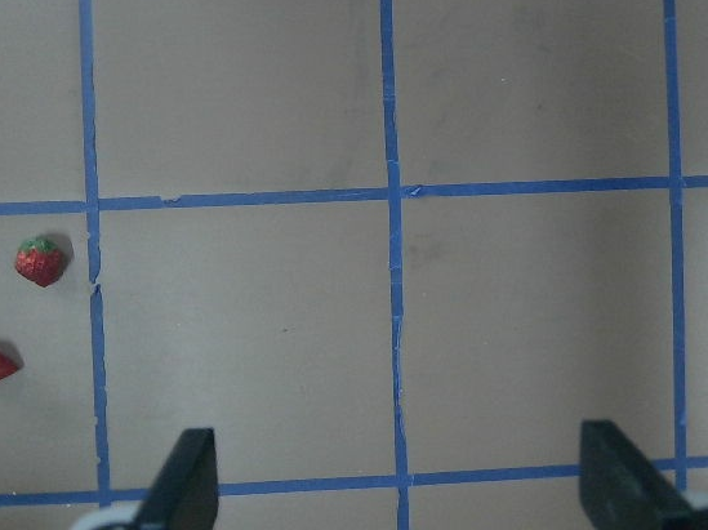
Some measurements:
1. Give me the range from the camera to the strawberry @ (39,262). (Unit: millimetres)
About 452 millimetres
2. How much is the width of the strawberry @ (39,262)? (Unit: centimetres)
About 3.4 centimetres
